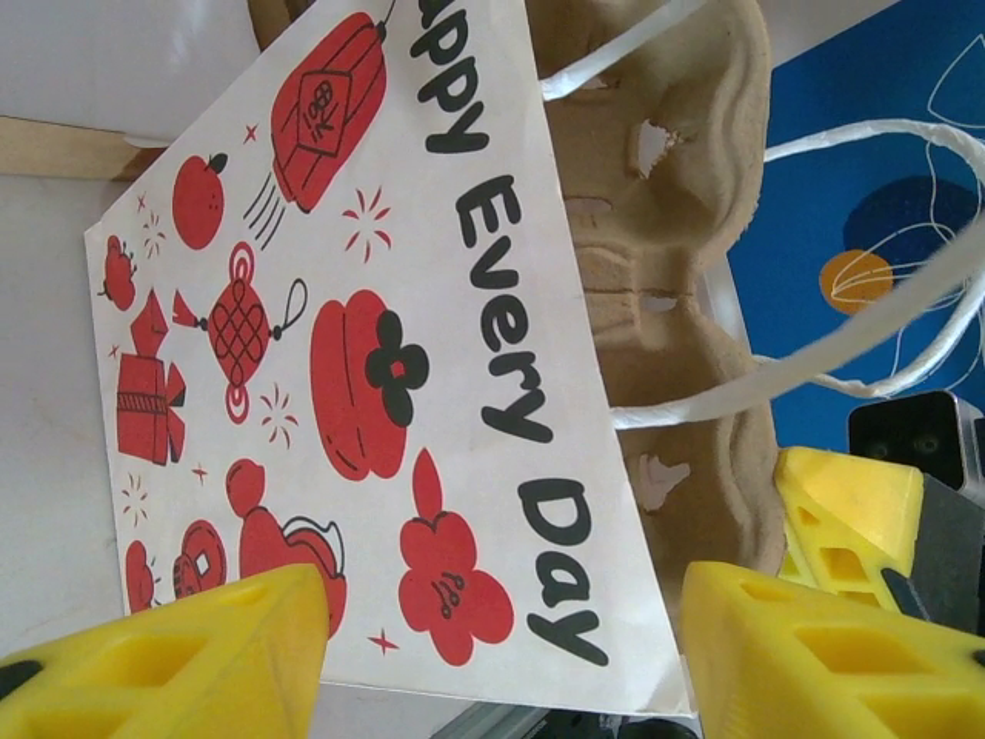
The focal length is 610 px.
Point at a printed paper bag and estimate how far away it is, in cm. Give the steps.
Pixel: (343, 254)
Opposite edges: (265, 52), (417, 690)
Span in the image = √((417 − 265)² + (690 − 52)²) = 656 px
Real span ≈ 19.7 cm
Depth = focal length × real span / span in the image = 610 × 19.7 / 656 = 18.3 cm
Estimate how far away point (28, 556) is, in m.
0.256
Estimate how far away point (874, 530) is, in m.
0.156
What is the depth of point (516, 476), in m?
0.134
